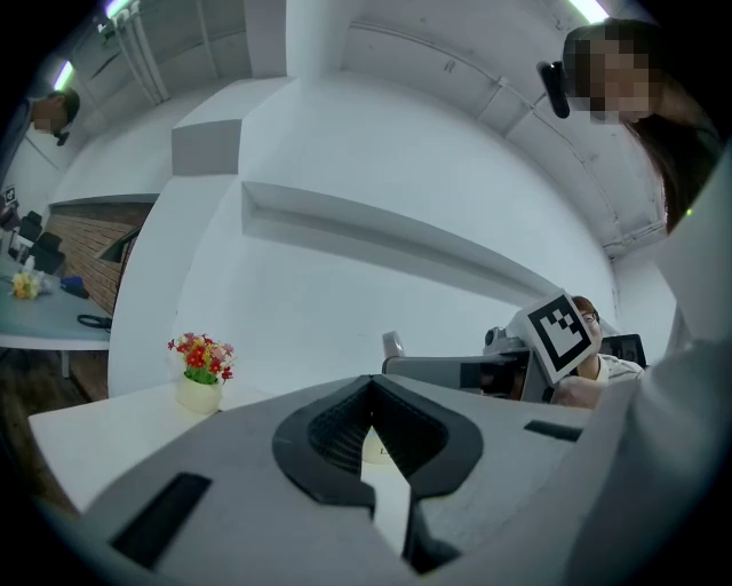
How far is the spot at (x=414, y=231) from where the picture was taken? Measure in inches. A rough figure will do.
27 in
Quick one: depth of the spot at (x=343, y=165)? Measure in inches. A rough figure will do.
23 in
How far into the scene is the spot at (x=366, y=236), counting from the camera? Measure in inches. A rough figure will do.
28 in
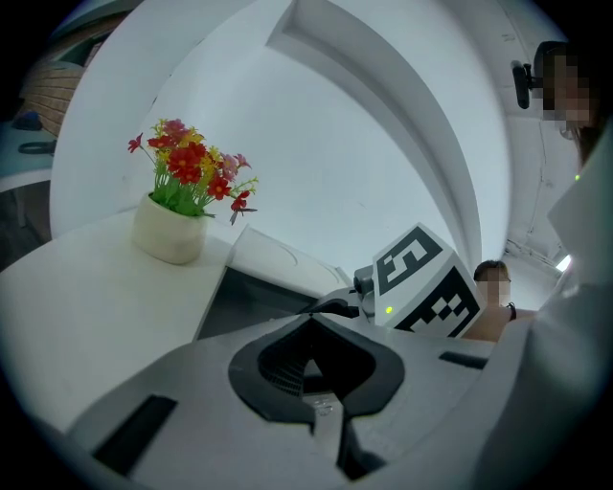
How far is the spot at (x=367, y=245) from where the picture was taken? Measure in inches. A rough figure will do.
23 in
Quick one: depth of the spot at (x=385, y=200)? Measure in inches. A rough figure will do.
20 in
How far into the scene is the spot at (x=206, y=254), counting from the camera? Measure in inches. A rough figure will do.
10 in
